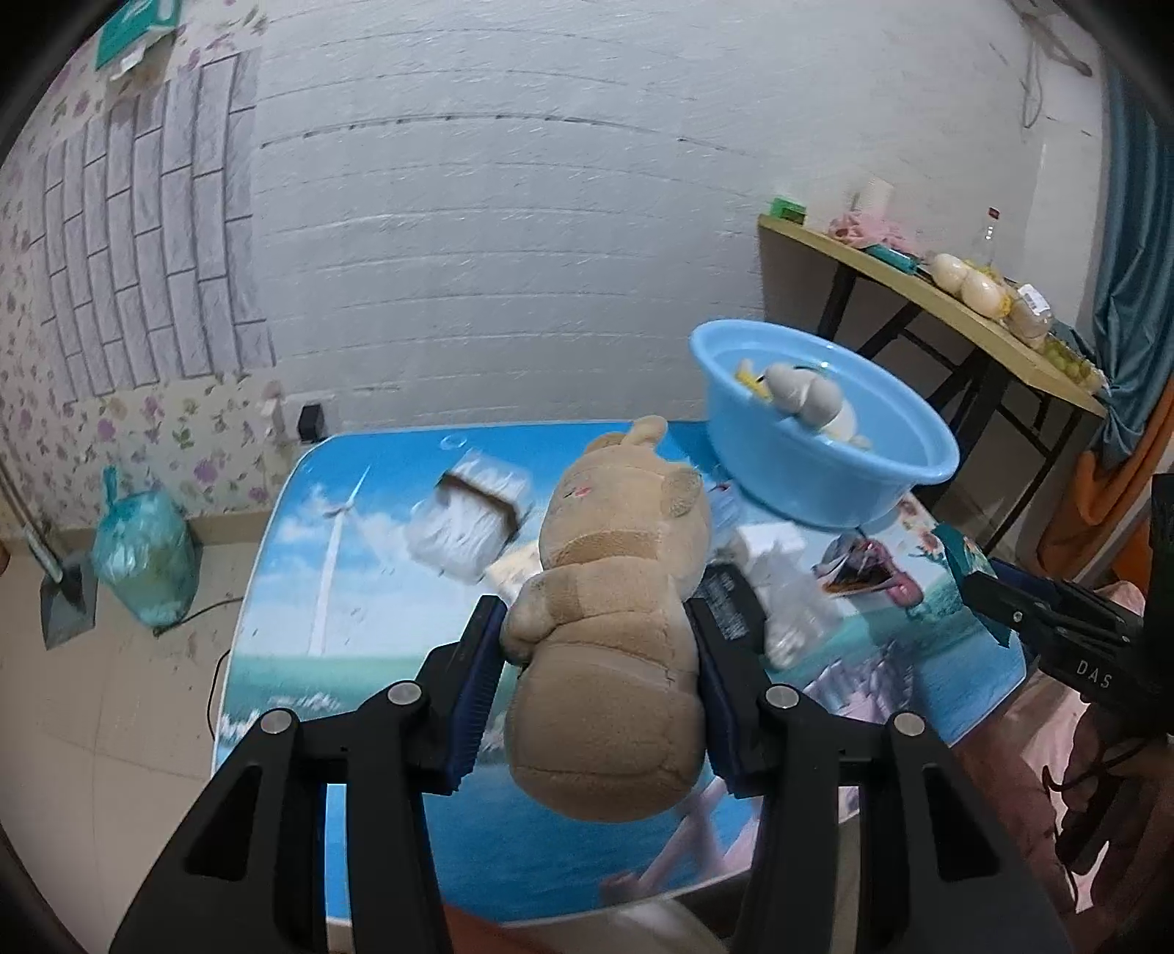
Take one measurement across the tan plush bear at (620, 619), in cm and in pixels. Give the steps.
True size ≈ 4.2 cm
Opposite edges: (505, 616), (688, 621)
Size in pixels = √((688 - 505)² + (621 - 616)²) = 183 px
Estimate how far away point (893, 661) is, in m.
0.235
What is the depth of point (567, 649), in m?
0.087
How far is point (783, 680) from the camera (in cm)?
22.3
